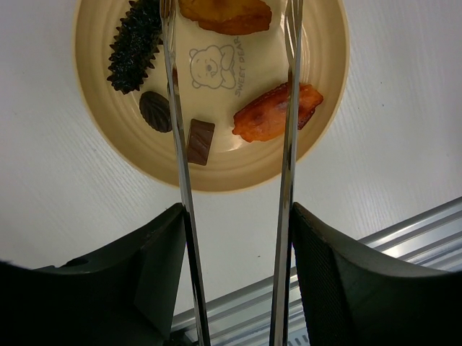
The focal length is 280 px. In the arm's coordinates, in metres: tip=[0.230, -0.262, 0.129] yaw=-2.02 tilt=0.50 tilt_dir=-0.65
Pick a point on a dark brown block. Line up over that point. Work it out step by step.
Dark brown block: at (200, 141)
Going straight down, the gripper lands at: (224, 148)
Offset right in the picture ≈ -0.021 m
Offset up in the picture ≈ 0.011 m
Picture right, in the arm's axes = (cos(yaw), sin(yaw)) = (cos(-2.02), sin(-2.02)) = (-0.434, -0.901)
Picture up, in the arm's axes = (-sin(yaw), cos(yaw)) = (0.901, -0.434)
Move = offset right × picture right + offset up × picture up = -0.021 × (-0.434, -0.901) + 0.011 × (0.901, -0.434) = (0.019, 0.014) m
Goal = tip + move = (0.230, -0.262) + (0.019, 0.014) = (0.249, -0.248) m
Length of the move = √(0.019² + 0.014²) = 0.024 m
Lined up to begin with (within 0.02 m)? 0.024 ≥ 0.02, so no
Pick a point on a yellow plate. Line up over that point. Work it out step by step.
Yellow plate: at (325, 65)
Going straight down, the gripper lands at: (224, 148)
Offset right in the picture ≈ 0.081 m
Offset up in the picture ≈ 0.070 m
Picture right, in the arm's axes = (cos(yaw), sin(yaw)) = (cos(-2.02), sin(-2.02)) = (-0.434, -0.901)
Picture up, in the arm's axes = (-sin(yaw), cos(yaw)) = (0.901, -0.434)
Move = offset right × picture right + offset up × picture up = 0.081 × (-0.434, -0.901) + 0.070 × (0.901, -0.434) = (0.028, -0.103) m
Goal = tip + move = (0.230, -0.262) + (0.028, -0.103) = (0.258, -0.365) m
Length of the move = √(0.028² + (-0.103)²) = 0.107 m
Lined up to begin with (within 0.02 m)? 0.107 ≥ 0.02, so no
